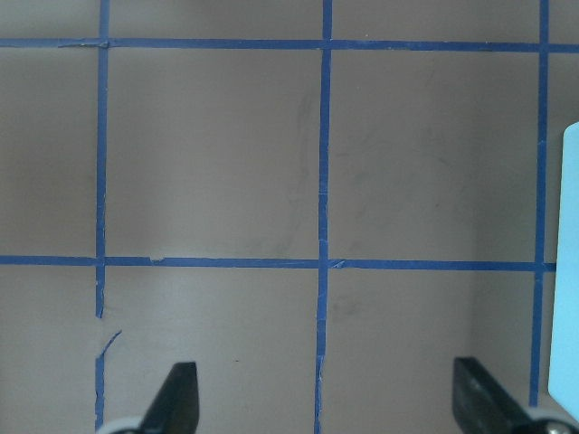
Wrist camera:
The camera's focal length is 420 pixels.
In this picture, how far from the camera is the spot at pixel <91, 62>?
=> 457 mm.
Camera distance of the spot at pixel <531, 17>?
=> 452 mm.
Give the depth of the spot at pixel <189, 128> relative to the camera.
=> 459 mm.
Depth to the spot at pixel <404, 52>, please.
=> 454 mm.
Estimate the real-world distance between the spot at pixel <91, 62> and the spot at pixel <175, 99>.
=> 99 mm.
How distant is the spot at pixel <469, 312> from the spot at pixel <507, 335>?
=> 50 mm.
